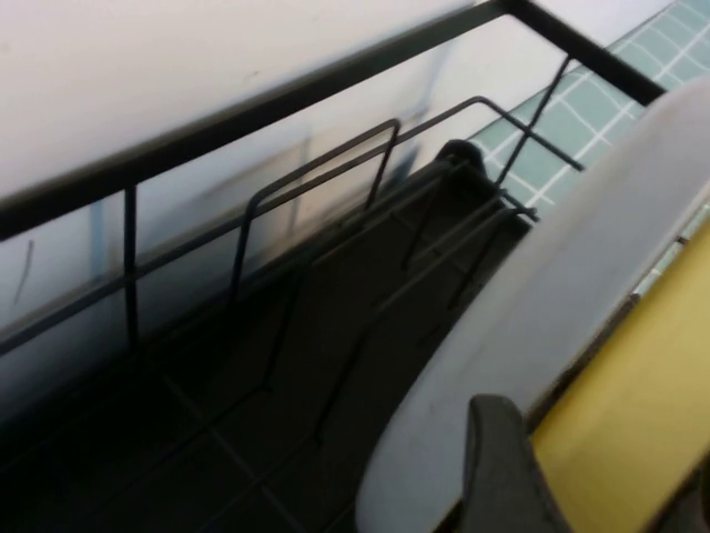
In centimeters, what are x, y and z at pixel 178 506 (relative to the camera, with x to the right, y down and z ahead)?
(-7.1, 9.3, 27.0)

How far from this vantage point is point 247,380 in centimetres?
31.9

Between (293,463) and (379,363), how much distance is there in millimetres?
73

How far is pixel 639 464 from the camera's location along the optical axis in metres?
0.12

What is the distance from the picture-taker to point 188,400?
0.30 metres

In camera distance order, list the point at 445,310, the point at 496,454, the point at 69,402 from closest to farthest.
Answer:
the point at 496,454 → the point at 69,402 → the point at 445,310

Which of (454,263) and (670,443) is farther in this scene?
(454,263)

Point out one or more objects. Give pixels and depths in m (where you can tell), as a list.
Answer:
- yellow plate (632,389): 0.120 m
- grey-white plate (499,345)

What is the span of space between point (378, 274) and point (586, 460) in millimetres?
271

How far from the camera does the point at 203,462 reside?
0.933ft

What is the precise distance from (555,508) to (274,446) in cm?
23.1

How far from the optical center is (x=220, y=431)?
29.6cm

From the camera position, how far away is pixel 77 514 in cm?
25.8

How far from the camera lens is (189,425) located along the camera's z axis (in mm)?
294

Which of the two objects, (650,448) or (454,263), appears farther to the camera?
(454,263)

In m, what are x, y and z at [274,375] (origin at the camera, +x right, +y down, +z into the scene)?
(-0.040, 0.049, 0.323)

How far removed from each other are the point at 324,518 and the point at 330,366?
7.8cm

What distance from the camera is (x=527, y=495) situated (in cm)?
8.1
